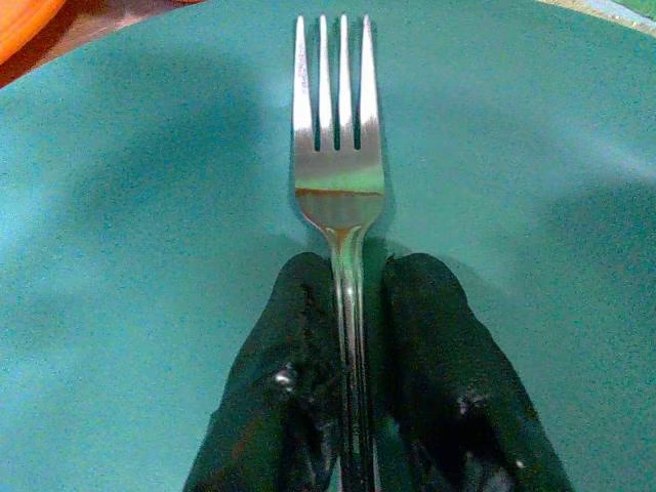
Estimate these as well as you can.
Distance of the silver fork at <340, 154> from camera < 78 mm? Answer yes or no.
No

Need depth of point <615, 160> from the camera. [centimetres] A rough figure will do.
Somewhere near 10 cm.

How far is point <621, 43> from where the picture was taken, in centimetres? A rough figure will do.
Its depth is about 10 cm.

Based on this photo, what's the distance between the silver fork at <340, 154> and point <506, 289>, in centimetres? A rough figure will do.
approx 5 cm

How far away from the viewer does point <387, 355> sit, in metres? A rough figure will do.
Around 0.09 m.

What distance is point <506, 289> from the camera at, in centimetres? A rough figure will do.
That's 10 cm.

